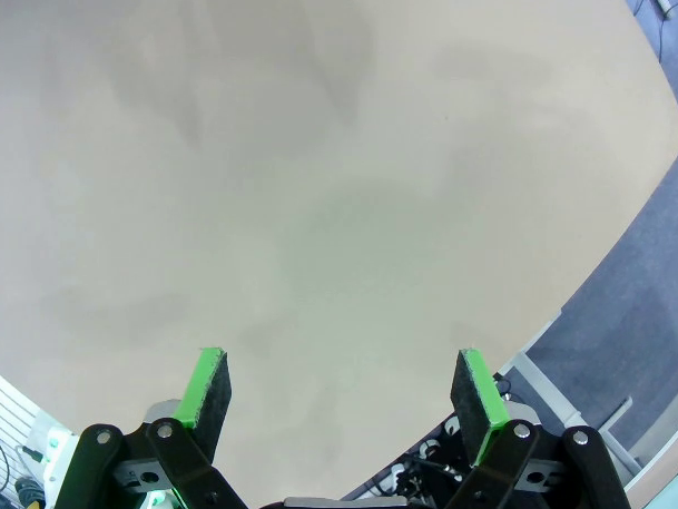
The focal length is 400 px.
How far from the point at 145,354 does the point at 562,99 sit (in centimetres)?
36.1

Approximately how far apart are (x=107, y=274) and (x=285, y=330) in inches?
5.16

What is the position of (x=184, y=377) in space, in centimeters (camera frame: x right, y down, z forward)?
(-11.6, 9.1, 27.6)

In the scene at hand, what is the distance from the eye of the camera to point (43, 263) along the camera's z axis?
0.233m

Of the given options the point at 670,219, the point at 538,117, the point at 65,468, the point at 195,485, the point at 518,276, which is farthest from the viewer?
the point at 670,219

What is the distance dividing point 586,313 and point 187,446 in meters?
1.703

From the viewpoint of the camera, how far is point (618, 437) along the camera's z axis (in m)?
1.789

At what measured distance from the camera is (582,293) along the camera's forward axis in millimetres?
1380

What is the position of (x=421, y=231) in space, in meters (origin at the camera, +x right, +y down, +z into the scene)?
(0.056, -0.016, 0.267)

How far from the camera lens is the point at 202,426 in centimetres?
9.7

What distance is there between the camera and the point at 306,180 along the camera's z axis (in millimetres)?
246

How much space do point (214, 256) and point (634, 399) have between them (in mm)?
2370

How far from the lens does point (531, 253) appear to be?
11.29 inches

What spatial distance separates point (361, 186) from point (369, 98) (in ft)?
0.183

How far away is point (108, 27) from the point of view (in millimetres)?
194

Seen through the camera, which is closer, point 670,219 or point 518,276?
point 518,276

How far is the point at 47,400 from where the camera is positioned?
0.266 m

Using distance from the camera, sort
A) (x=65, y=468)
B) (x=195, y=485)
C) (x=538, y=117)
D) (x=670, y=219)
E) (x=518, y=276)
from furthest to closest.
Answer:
1. (x=670, y=219)
2. (x=65, y=468)
3. (x=518, y=276)
4. (x=538, y=117)
5. (x=195, y=485)

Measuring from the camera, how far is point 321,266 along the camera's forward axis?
0.265 metres

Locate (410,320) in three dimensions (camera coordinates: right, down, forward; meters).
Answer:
(0.052, 0.048, 0.288)

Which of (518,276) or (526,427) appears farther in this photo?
(518,276)

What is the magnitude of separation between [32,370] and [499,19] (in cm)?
44.6

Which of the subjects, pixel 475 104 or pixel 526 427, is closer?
pixel 526 427
